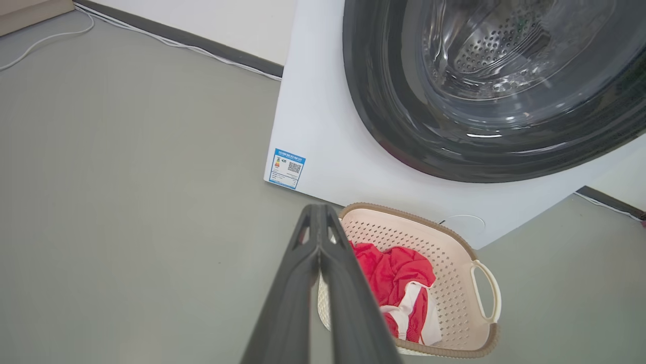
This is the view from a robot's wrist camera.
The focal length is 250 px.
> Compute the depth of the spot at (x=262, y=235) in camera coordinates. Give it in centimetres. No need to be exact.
57
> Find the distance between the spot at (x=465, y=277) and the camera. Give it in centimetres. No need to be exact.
50
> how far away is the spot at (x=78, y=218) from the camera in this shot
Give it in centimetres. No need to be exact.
46
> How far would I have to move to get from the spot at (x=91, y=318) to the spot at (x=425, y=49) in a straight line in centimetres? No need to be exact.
68
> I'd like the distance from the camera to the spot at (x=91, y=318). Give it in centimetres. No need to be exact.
38
